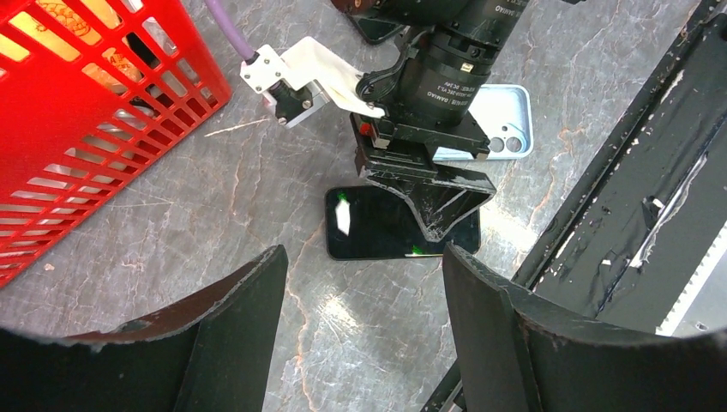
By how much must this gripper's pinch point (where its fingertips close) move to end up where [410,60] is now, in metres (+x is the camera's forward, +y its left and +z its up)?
(0.069, -0.026, 0.105)

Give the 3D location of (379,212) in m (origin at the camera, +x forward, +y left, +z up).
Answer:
(0.365, -0.010, -0.005)

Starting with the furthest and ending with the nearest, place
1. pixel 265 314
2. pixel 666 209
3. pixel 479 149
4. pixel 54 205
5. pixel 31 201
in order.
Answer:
pixel 666 209
pixel 54 205
pixel 31 201
pixel 479 149
pixel 265 314

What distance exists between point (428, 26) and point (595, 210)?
0.277m

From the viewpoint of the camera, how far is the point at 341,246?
14.17 inches

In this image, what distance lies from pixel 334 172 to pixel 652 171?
31.9 cm

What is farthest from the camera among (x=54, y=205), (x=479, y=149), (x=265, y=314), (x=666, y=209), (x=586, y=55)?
(x=586, y=55)

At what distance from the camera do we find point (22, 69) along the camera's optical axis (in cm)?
19.7

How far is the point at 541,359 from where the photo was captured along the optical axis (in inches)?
2.58

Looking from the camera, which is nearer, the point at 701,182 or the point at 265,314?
the point at 265,314

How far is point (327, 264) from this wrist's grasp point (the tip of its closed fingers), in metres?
0.220

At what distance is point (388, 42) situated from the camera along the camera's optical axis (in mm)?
390

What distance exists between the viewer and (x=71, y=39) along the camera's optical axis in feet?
0.659

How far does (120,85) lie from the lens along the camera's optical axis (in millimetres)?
259

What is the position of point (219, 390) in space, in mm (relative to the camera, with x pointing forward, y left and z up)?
(81, 33, -40)

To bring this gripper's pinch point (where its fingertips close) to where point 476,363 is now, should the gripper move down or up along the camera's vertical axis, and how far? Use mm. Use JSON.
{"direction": "down", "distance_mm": 26}

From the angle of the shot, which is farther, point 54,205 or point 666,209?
point 666,209

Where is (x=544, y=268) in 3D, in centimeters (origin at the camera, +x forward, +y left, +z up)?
(35.9, -17.1, -6.0)

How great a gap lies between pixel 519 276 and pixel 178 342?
34.9cm

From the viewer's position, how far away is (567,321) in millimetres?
76

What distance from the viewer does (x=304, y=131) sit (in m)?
0.380

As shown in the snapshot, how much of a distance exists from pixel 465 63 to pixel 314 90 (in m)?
0.089

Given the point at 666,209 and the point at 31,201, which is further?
the point at 666,209

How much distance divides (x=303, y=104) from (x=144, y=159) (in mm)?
219

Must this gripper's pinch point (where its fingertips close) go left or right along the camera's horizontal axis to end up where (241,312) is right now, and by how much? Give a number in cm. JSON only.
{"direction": "left", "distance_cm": 3.1}

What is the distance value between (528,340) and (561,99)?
0.377 meters

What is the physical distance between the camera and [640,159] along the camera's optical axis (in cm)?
37.0
